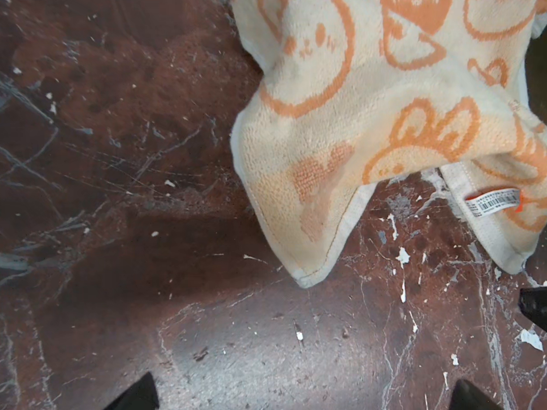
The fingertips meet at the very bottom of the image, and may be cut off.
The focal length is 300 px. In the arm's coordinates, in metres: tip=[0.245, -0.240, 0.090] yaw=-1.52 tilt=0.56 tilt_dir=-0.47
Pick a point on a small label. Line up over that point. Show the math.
Small label: at (498, 199)
Going straight down, the gripper lands at: (254, 322)
Offset right in the image ≈ 0.159 m
Offset up in the image ≈ 0.068 m
Image right, in the arm's axes = (cos(yaw), sin(yaw)) = (cos(-1.52), sin(-1.52)) = (0.051, -0.999)
Image up, in the arm's axes = (-sin(yaw), cos(yaw)) = (0.999, 0.051)
Move = offset right × image right + offset up × image up = 0.159 × (0.051, -0.999) + 0.068 × (0.999, 0.051) = (0.076, -0.155) m
New position = tip + move = (0.245, -0.240) + (0.076, -0.155) = (0.321, -0.395) m
Distance to move = √(0.076² + (-0.155)²) = 0.173 m
Lined up already (within 0.02 m)? 0.173 ≥ 0.02, so no
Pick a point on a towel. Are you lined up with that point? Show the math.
Towel: at (388, 46)
Going straight down, the gripper lands at: (254, 322)
Offset right in the image ≈ 0.052 m
Offset up in the image ≈ 0.128 m
Image right, in the arm's axes = (cos(yaw), sin(yaw)) = (cos(-1.52), sin(-1.52)) = (0.051, -0.999)
Image up, in the arm's axes = (-sin(yaw), cos(yaw)) = (0.999, 0.051)
Move = offset right × image right + offset up × image up = 0.052 × (0.051, -0.999) + 0.128 × (0.999, 0.051) = (0.131, -0.045) m
New position = tip + move = (0.245, -0.240) + (0.131, -0.045) = (0.376, -0.285) m
Distance to move = √(0.131² + (-0.045)²) = 0.139 m
Lined up (within 0.02 m)? 0.139 ≥ 0.02, so no
